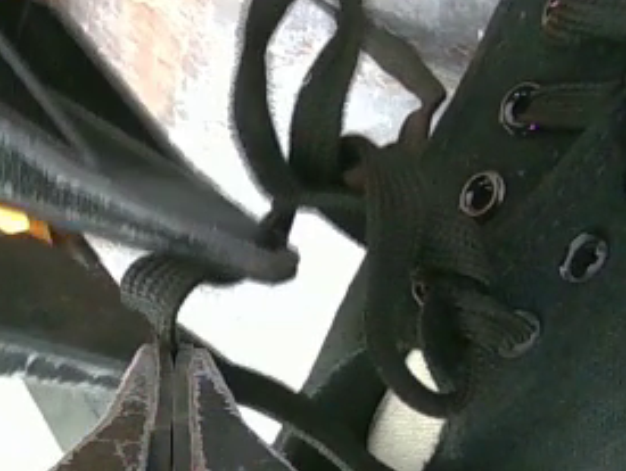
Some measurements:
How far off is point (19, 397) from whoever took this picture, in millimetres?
489
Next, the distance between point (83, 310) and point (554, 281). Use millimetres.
82
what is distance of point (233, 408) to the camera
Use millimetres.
110
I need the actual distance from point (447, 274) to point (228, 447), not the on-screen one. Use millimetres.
59
